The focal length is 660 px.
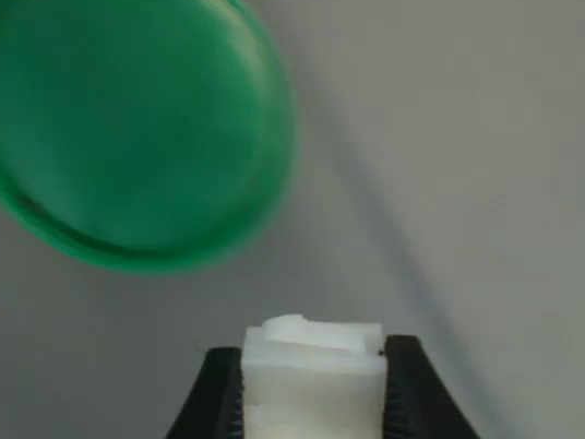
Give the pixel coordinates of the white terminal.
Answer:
(313, 391)

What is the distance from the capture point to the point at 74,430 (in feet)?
0.724

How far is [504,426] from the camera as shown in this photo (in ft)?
0.731

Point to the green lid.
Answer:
(122, 115)

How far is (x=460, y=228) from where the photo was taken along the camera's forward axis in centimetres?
20.0

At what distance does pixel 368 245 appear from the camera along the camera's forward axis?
0.196 meters

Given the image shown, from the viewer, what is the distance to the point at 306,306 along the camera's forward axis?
20.7cm
